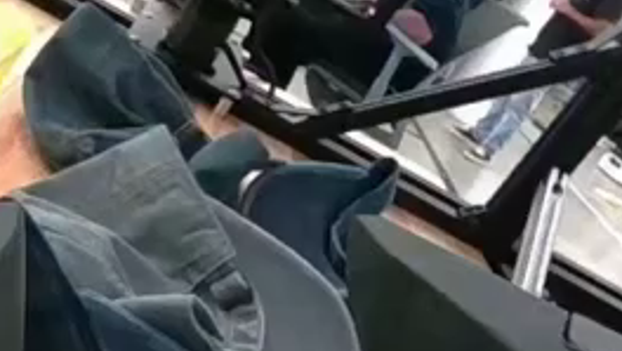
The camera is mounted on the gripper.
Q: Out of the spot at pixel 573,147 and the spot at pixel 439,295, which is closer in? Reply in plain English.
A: That would be the spot at pixel 439,295.
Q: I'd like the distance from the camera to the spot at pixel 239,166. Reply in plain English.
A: I'd say 49.7 centimetres.
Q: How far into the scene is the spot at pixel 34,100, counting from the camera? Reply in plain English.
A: 50.6 centimetres from the camera.
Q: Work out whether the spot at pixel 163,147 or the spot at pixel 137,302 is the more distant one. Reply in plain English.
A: The spot at pixel 163,147 sits farther back.
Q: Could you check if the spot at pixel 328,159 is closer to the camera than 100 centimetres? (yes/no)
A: Yes.
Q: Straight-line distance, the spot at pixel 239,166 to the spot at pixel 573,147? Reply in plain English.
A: Around 43.4 centimetres.
